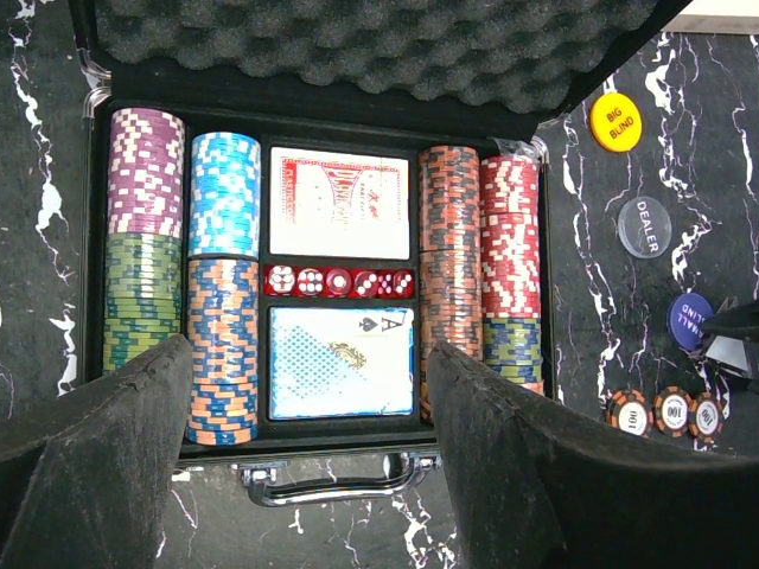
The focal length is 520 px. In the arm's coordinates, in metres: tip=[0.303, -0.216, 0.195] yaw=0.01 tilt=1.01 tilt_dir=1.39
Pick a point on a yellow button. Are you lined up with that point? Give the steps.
Yellow button: at (616, 123)
Going straight down, the gripper lands at: (240, 346)
Offset right in the image ≈ 0.304 m
Offset up in the image ≈ 0.178 m
Image right, in the arm's axes = (cos(yaw), sin(yaw)) = (cos(0.01), sin(0.01)) = (1.000, 0.010)
Image up, in the arm's axes = (-sin(yaw), cos(yaw)) = (-0.010, 1.000)
Move = offset right × image right + offset up × image up = 0.304 × (1.000, 0.010) + 0.178 × (-0.010, 1.000) = (0.302, 0.181) m
New position = tip + move = (0.303, -0.216) + (0.302, 0.181) = (0.605, -0.035) m
Length of the move = √(0.302² + 0.181²) = 0.352 m
Lined up (within 0.02 m)? 0.352 ≥ 0.02, so no
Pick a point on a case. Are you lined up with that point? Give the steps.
Case: at (396, 121)
Going straight down, the gripper lands at: (240, 346)
Offset right in the image ≈ 0.094 m
Offset up in the image ≈ 0.139 m
Image right, in the arm's axes = (cos(yaw), sin(yaw)) = (cos(0.01), sin(0.01)) = (1.000, 0.010)
Image up, in the arm's axes = (-sin(yaw), cos(yaw)) = (-0.010, 1.000)
Move = offset right × image right + offset up × image up = 0.094 × (1.000, 0.010) + 0.139 × (-0.010, 1.000) = (0.093, 0.140) m
New position = tip + move = (0.303, -0.216) + (0.093, 0.140) = (0.396, -0.076) m
Length of the move = √(0.093² + 0.140²) = 0.168 m
Lined up (within 0.02 m)? 0.168 ≥ 0.02, so no
